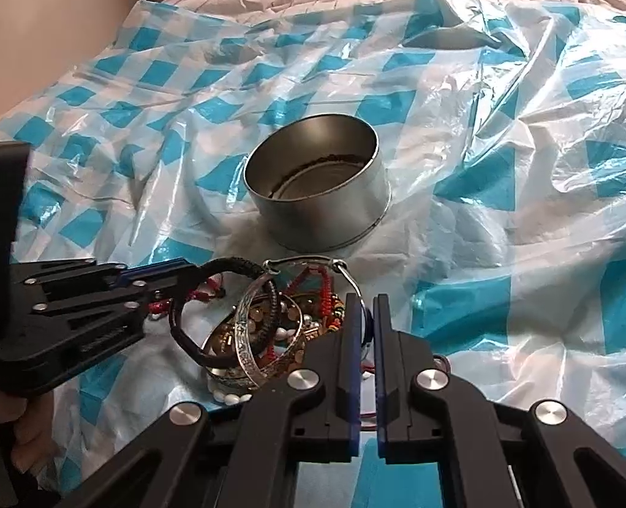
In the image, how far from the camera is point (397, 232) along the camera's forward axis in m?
0.23

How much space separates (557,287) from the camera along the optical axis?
0.16 m

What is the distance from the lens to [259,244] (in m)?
0.28

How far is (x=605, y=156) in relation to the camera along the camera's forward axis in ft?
0.63

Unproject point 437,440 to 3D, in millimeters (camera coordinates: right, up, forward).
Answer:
(24, -39, 67)

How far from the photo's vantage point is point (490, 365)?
161 millimetres

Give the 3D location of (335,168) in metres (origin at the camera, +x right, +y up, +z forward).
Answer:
(0.018, 0.070, 0.304)

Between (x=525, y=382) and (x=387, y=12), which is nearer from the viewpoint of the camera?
(x=525, y=382)

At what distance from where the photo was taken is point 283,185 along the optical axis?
30.2cm

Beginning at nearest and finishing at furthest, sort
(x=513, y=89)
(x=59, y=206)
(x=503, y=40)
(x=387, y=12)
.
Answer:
(x=513, y=89), (x=503, y=40), (x=59, y=206), (x=387, y=12)

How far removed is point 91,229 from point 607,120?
50.9 centimetres

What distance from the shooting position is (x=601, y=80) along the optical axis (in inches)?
9.10

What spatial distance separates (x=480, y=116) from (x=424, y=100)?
62mm

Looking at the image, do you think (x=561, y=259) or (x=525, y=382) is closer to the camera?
(x=525, y=382)

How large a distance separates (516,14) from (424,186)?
35.9 centimetres

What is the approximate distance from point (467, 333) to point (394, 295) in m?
0.05

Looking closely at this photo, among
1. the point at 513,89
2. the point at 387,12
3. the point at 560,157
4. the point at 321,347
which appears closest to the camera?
the point at 321,347

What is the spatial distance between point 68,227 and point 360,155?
1.148 feet

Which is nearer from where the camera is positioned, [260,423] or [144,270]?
[260,423]

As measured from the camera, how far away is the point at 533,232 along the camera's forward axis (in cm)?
19.6

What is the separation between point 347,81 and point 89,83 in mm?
483

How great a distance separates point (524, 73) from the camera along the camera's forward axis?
278mm

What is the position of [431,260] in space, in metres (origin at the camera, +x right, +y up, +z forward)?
(0.069, -0.004, 0.212)
